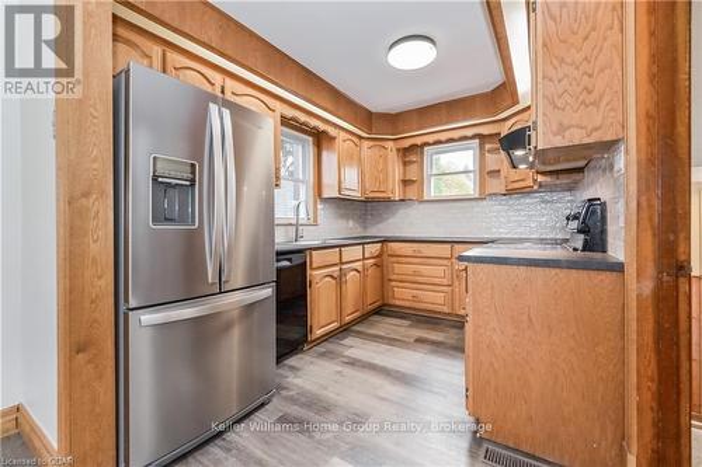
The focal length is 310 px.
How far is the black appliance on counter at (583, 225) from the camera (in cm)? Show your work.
Opposite edges: (588, 198), (588, 252)
Real size ≈ 30.3 cm
Size in pixels = 252 - 198 = 54 px
Distance from the camera = focal length * real size / size in pixels = 310 * 30.3 / 54 = 173.9 cm
